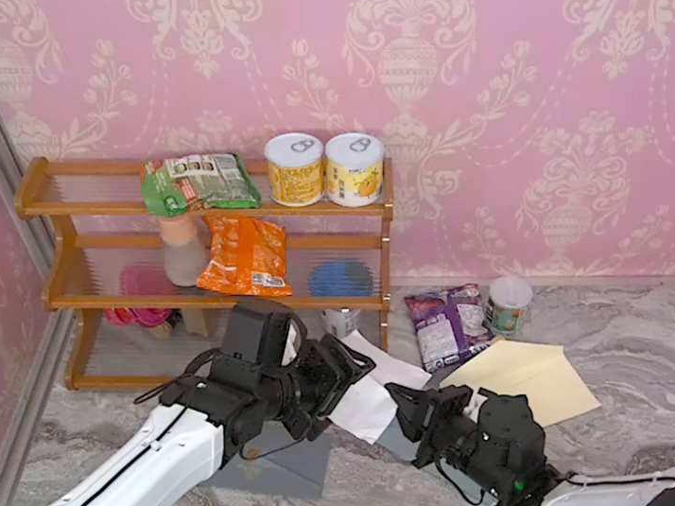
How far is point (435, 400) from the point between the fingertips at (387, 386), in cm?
10.5
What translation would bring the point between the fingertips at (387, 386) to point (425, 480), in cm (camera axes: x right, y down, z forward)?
5.8, 13.8, 9.3
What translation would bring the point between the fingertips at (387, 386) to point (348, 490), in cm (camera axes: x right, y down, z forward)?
-5.1, 14.9, 8.5
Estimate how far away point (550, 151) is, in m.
1.06
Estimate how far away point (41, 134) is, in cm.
103.9
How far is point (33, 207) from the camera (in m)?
0.92
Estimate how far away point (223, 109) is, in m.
1.00
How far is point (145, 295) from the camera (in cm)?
105.8
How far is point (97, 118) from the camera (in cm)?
101.8
